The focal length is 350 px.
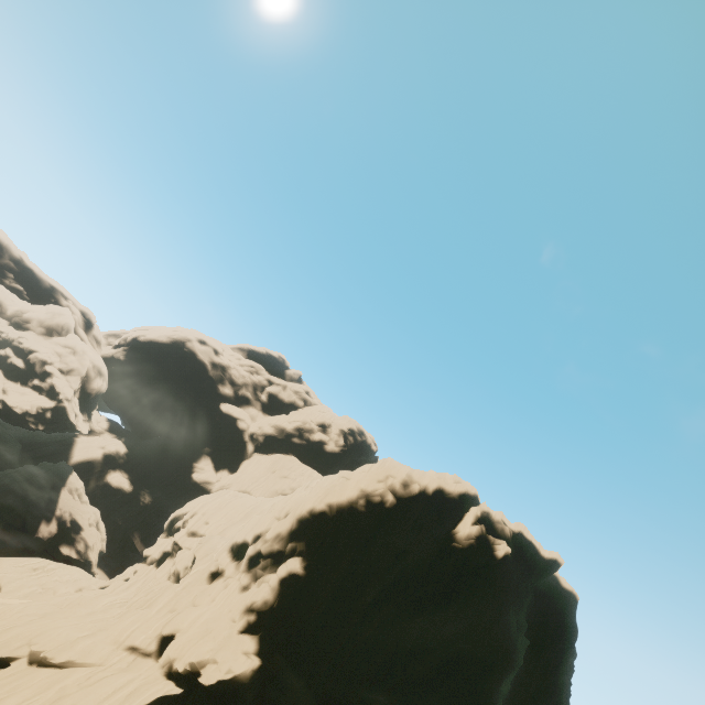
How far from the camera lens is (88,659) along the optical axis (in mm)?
21328

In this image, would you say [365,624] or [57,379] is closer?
[365,624]

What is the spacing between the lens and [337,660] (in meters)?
25.2

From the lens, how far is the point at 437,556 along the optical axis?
25.4 meters

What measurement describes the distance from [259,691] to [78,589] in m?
32.7

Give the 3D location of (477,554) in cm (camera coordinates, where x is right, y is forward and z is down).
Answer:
(916, 2581, 1480)

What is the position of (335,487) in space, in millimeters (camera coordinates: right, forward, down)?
(-1406, 29031, 11114)

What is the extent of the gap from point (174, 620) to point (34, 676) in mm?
7182

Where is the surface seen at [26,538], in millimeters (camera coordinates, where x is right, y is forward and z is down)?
(-46864, 50750, 26723)

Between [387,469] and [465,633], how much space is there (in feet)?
40.6

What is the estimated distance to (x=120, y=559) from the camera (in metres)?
77.1

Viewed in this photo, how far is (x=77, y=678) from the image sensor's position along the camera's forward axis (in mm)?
19656

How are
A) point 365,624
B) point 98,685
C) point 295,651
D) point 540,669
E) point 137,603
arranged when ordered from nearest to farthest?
point 98,685 < point 295,651 < point 365,624 < point 137,603 < point 540,669

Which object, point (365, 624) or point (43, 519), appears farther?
point (43, 519)

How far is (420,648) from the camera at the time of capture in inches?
992

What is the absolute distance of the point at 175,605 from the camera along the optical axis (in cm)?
2647

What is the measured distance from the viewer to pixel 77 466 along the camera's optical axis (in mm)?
78062

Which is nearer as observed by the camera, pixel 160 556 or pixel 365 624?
pixel 365 624

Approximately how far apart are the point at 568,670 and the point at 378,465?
29.3 m

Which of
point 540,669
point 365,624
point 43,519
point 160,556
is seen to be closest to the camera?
point 365,624

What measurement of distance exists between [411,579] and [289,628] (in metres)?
8.92

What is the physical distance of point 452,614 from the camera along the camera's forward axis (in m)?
24.5

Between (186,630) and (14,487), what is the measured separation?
5240 centimetres
